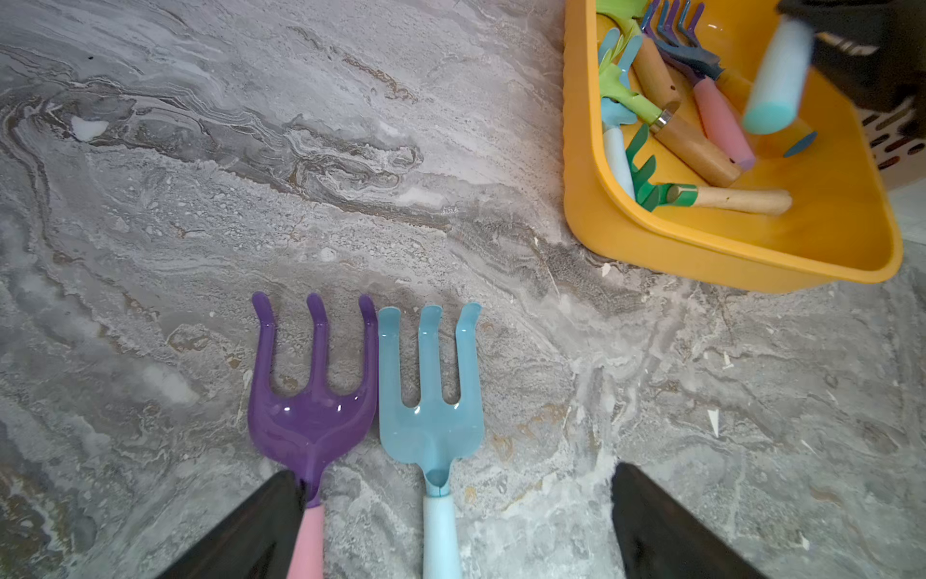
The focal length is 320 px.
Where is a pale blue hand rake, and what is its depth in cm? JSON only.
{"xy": [432, 433], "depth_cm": 19.3}
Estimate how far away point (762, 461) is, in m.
0.237
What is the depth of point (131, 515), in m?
0.163
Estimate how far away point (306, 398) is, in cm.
18.7
